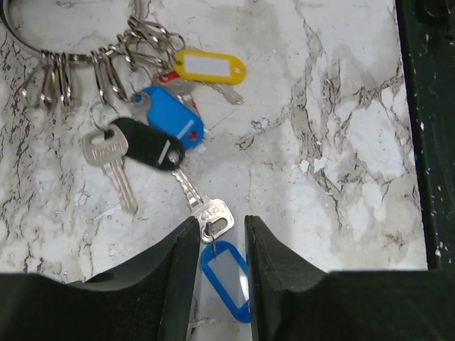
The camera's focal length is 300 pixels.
Input: Is pulling the yellow tag at (197, 64) to the right in the photo a way to move it away from the bare silver key at (106, 154)?
Output: yes
Input: Holding the bare silver key at (106, 154) still, which way must the gripper be shifted, left or right as the camera sees it, to end up at the bare silver key at (106, 154)?
Output: left
